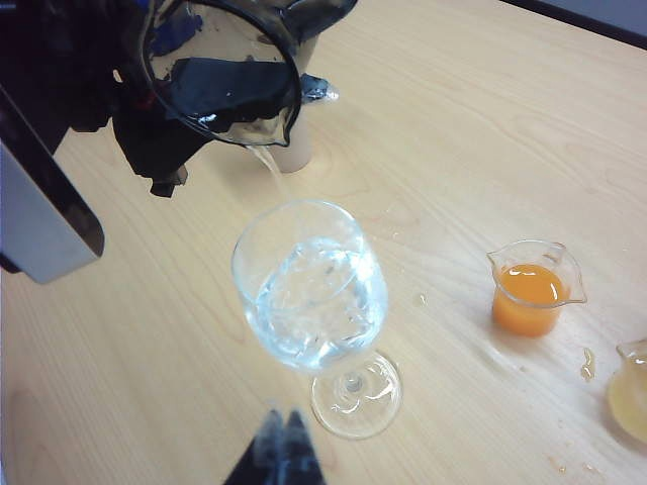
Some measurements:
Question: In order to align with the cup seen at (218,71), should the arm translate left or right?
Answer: Left.

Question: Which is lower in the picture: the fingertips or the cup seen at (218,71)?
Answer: The fingertips.

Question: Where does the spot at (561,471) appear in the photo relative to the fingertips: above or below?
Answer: Below.

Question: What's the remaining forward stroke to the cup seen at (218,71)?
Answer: 0.13 m.

